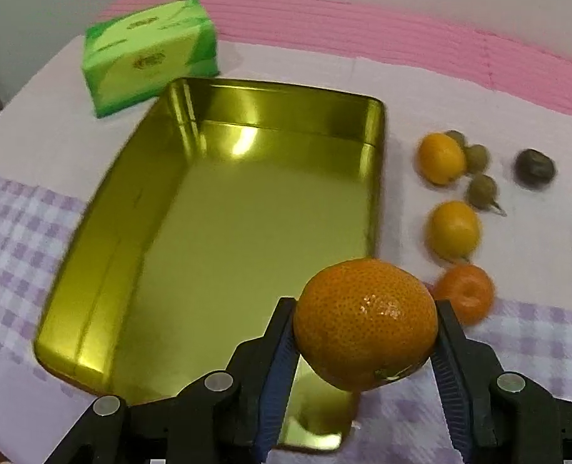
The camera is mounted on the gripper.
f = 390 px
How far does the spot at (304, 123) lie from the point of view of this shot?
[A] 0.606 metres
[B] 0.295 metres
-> B
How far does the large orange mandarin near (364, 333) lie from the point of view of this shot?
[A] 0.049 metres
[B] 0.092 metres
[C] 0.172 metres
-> B
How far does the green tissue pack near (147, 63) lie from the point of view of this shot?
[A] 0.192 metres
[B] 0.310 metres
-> B
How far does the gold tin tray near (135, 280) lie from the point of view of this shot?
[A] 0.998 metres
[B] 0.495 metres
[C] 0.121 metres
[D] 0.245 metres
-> D
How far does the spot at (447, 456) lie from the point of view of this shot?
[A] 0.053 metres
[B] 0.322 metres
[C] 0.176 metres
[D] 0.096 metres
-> C
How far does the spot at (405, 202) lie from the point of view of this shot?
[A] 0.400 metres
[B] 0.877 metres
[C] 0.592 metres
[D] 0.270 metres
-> D
